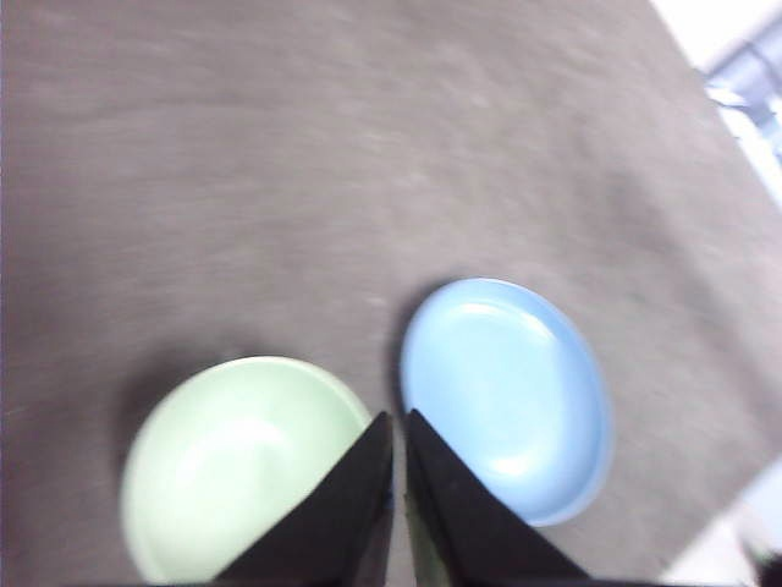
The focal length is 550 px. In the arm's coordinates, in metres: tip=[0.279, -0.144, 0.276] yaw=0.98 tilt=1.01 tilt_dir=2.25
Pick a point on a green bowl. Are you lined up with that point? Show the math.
Green bowl: pixel (233, 465)
Where the gripper would land if lowered straight down: (215, 572)
Offset right in the image: about 0.000 m
Offset up in the image: about 0.059 m
Image right, in the arm's axes = (cos(yaw), sin(yaw)) = (cos(0.98), sin(0.98)) = (0.557, 0.830)
Image up, in the arm's axes = (-sin(yaw), cos(yaw)) = (-0.830, 0.557)
Move = offset right * image right + offset up * image up = 0.000 * (0.557, 0.830) + 0.059 * (-0.830, 0.557) = (-0.049, 0.033) m
Goal = tip + move = (0.279, -0.144) + (-0.049, 0.033) = (0.230, -0.111) m
Length of the move = sqrt((-0.049)^2 + 0.033^2) = 0.059 m
Lined up (within 0.02 m)? 0.059 >= 0.02, so no
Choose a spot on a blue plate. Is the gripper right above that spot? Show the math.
Blue plate: pixel (507, 391)
Where the gripper would land if lowered straight down: (215, 572)
Offset right in the image: about 0.214 m
Offset up in the image: about 0.144 m
Image right, in the arm's axes = (cos(yaw), sin(yaw)) = (cos(0.98), sin(0.98)) = (0.557, 0.830)
Image up, in the arm's axes = (-sin(yaw), cos(yaw)) = (-0.830, 0.557)
Move = offset right * image right + offset up * image up = 0.214 * (0.557, 0.830) + 0.144 * (-0.830, 0.557) = (0.000, 0.258) m
Goal = tip + move = (0.279, -0.144) + (0.000, 0.258) = (0.279, 0.114) m
Length of the move = sqrt(0.000^2 + 0.258^2) = 0.258 m
Lined up (within 0.02 m)? 0.258 >= 0.02, so no
